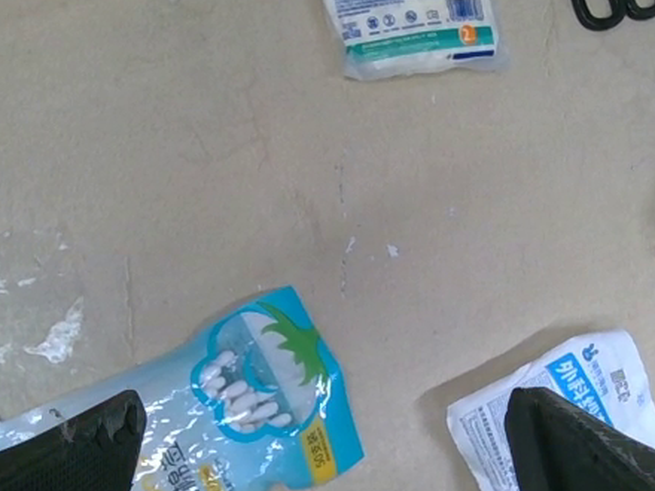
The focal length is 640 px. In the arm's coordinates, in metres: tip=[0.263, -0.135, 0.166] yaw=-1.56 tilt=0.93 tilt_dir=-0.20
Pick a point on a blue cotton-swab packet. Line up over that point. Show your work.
Blue cotton-swab packet: at (238, 402)
Spot straight below the gripper: (263, 373)
Offset right in the picture ≈ -0.011 m
Offset up in the picture ≈ -0.012 m
Picture right, in the arm's axes = (cos(yaw), sin(yaw)) = (cos(-1.56), sin(-1.56)) = (0.011, -1.000)
Picture up, in the arm's axes = (-sin(yaw), cos(yaw)) = (1.000, 0.011)
Move = offset right × picture right + offset up × picture up = -0.011 × (0.011, -1.000) + (-0.012) × (1.000, 0.011) = (-0.012, 0.011) m
Goal = tip + move = (0.263, -0.135) + (-0.012, 0.011) = (0.251, -0.124) m
Distance to move = √((-0.012)² + 0.011²) = 0.016 m
Lined up before moving (within 0.02 m)? 0.016 < 0.02, so yes
